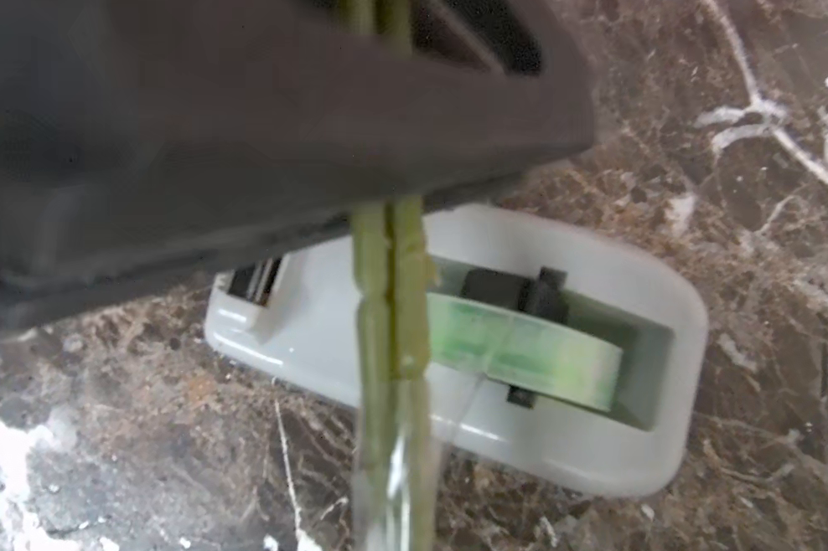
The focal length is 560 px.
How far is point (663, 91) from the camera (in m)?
0.191
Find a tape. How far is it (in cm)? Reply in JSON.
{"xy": [487, 339], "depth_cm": 11.4}
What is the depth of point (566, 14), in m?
0.189
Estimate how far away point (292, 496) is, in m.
0.158
